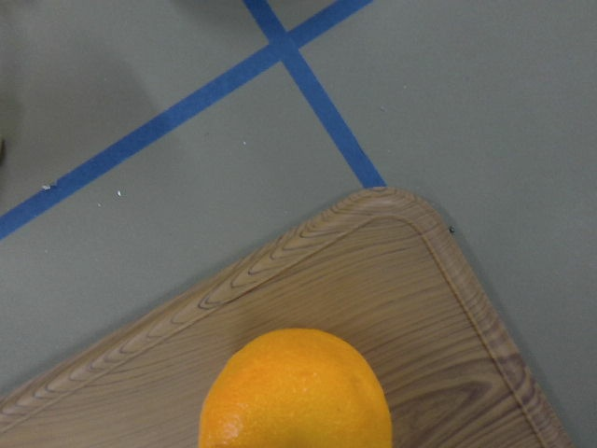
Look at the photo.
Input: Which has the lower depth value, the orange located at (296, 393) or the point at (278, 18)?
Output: orange located at (296, 393)
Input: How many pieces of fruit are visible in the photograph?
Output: There is one piece of fruit visible.
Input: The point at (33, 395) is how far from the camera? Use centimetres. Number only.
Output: 20.2
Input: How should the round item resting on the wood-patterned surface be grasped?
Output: Gently, around its sides, without squeezing.
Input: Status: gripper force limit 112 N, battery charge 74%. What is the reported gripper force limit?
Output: 112 N.
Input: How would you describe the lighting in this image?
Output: Dim and fairly even.
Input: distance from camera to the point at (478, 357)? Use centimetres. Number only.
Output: 19.5
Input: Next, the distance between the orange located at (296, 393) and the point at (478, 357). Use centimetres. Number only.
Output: 9.4
